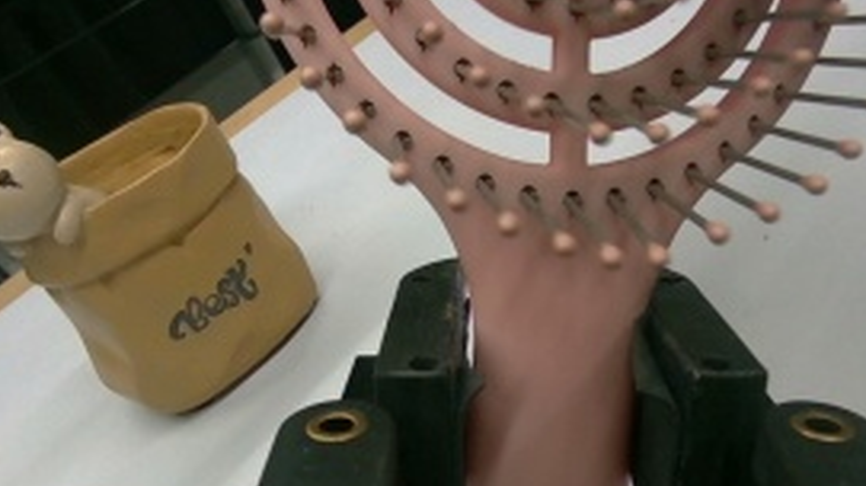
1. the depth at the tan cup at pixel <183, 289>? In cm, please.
22.1
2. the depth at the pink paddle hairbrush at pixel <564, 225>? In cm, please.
9.1
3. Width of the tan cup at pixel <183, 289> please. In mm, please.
70
